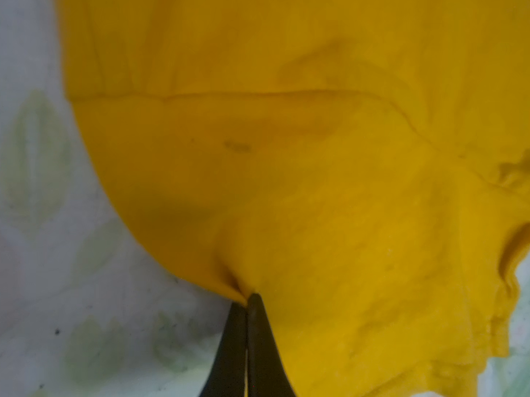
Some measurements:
vertical distance from gripper axis to the yellow cloth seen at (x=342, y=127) (gripper frame), in cm? Reply in plain English.
Answer: Jog 6.2 cm up.
I want to know how far the yellow cloth is from the camera. I need it in cm. Reply in plain English.
Answer: 8.6 cm, roughly.
Is the yellow cloth on the left or right of the gripper as seen in the photo? Reply in plain English.
Answer: right
